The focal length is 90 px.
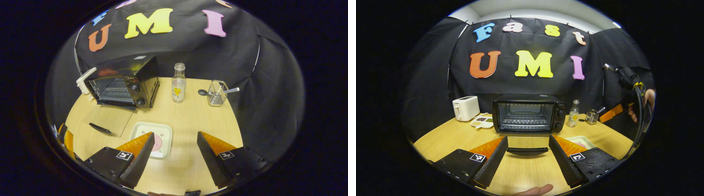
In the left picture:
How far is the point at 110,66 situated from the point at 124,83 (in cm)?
15.9

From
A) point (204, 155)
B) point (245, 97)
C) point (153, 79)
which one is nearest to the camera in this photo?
point (204, 155)

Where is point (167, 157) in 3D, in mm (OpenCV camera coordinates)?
(-22, 202, 217)

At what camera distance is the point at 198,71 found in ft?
2.05

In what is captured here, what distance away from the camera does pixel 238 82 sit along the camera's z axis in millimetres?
653

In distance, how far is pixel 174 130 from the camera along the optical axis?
0.30 meters

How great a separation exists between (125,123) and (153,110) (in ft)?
0.47

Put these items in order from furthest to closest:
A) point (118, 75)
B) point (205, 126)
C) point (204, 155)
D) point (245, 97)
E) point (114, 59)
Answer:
point (245, 97)
point (114, 59)
point (205, 126)
point (118, 75)
point (204, 155)

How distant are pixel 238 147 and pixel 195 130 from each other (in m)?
0.21

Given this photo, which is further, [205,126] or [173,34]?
[173,34]

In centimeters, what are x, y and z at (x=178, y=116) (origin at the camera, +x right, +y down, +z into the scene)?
(1.7, 7.8, 35.5)

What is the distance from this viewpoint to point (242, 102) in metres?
0.69

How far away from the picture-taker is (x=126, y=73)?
0.24m

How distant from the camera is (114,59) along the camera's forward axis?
48.0cm

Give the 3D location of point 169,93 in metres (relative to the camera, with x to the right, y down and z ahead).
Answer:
(-0.029, -0.043, 0.475)

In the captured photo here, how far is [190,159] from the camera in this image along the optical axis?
22.1 centimetres

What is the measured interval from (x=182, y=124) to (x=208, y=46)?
577 mm

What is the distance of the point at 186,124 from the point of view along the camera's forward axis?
0.33 metres

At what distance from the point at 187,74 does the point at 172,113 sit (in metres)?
0.41

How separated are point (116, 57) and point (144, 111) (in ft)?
1.73

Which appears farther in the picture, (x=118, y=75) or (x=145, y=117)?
(x=145, y=117)

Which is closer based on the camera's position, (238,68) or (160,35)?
(160,35)

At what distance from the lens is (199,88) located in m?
0.51
